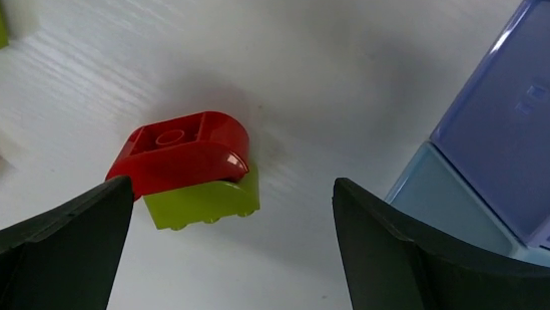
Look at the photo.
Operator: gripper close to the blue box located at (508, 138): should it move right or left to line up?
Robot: Right.
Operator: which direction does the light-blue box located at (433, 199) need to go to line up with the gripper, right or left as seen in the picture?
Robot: Left.
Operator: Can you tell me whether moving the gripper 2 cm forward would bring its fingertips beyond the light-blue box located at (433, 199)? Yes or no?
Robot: Yes.
